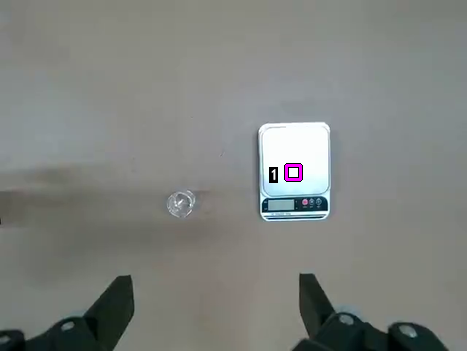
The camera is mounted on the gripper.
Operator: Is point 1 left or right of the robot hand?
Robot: Right
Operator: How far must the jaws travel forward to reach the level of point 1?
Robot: 42.3 cm
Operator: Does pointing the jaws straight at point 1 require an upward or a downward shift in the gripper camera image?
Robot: Up
